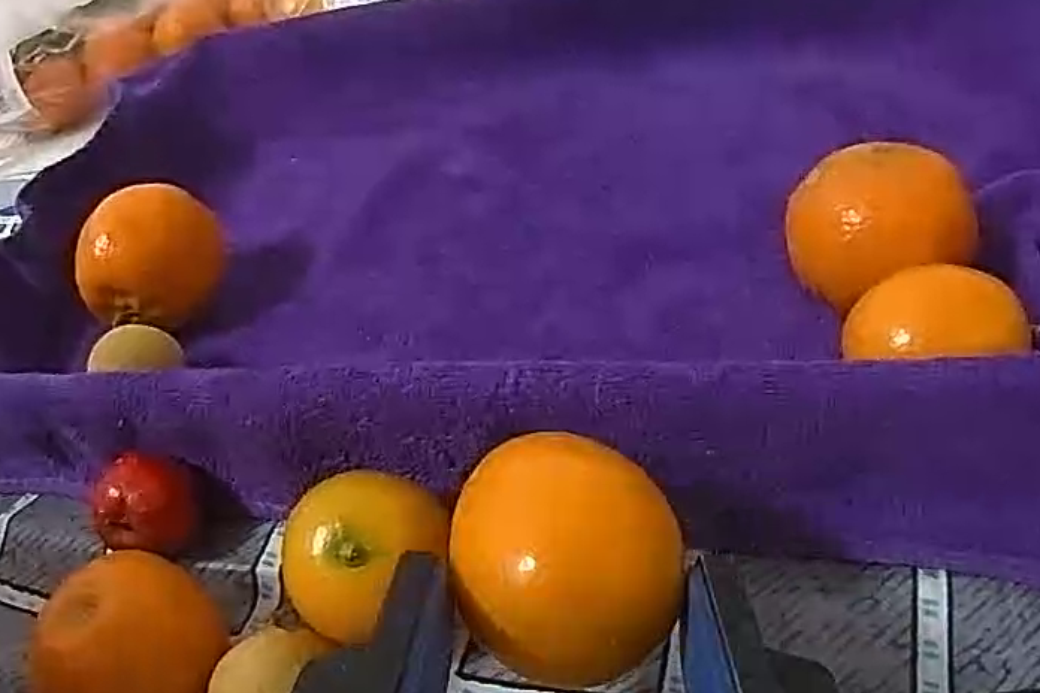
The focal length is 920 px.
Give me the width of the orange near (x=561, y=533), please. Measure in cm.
Best guess: 3.1 centimetres.

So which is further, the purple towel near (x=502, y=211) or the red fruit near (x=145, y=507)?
The farther one is the purple towel.

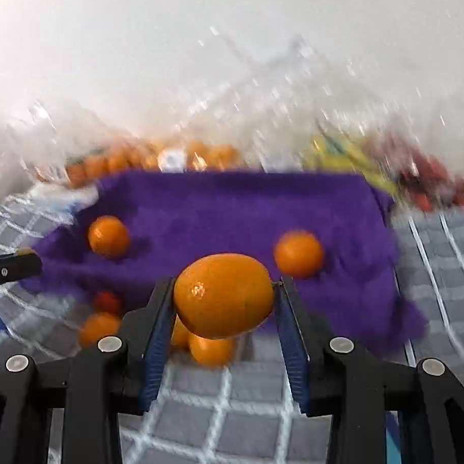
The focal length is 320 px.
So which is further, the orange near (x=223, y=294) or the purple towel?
The farther one is the purple towel.

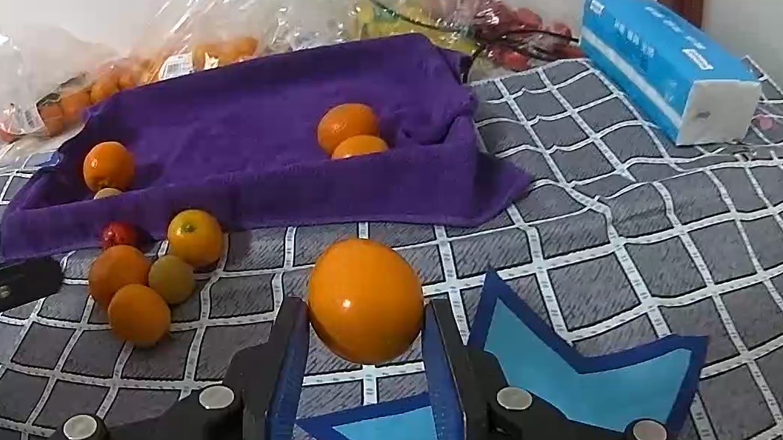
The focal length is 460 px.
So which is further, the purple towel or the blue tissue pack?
The farther one is the purple towel.

